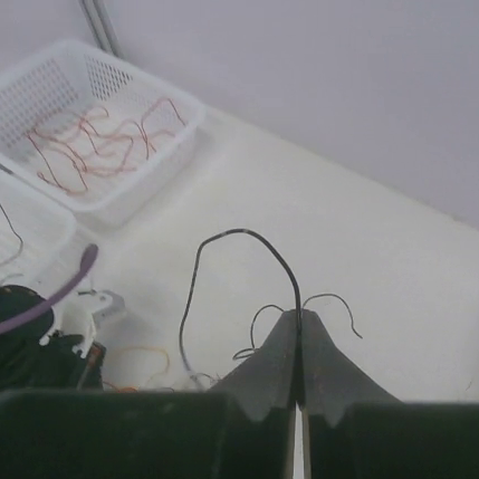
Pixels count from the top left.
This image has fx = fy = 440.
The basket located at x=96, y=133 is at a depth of 79 cm.
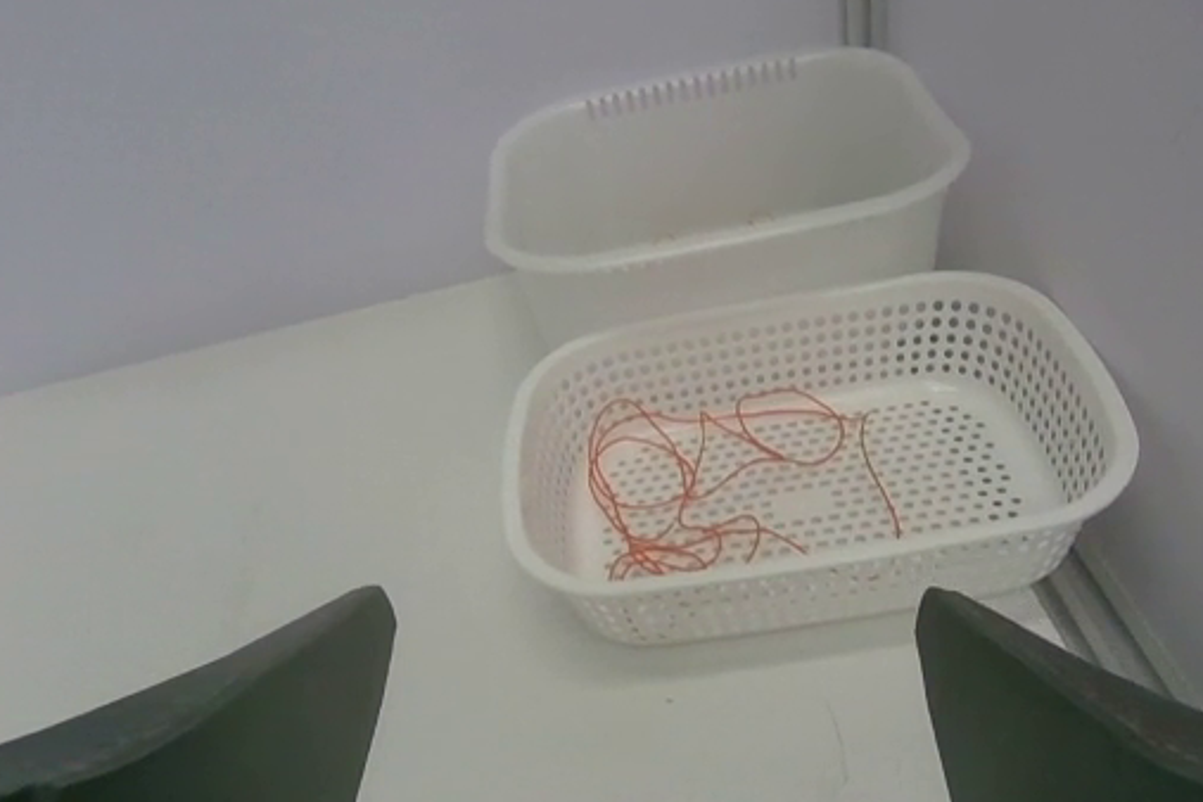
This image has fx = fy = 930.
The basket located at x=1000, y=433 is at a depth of 63 cm.
